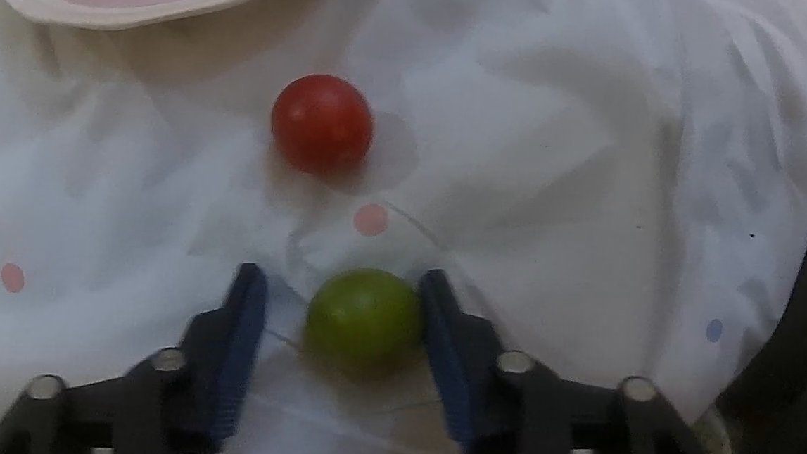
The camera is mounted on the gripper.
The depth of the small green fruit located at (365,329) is 10 centimetres.
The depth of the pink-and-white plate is 12 centimetres.
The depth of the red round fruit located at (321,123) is 12 centimetres.
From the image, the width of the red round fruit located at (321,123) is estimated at 3 centimetres.
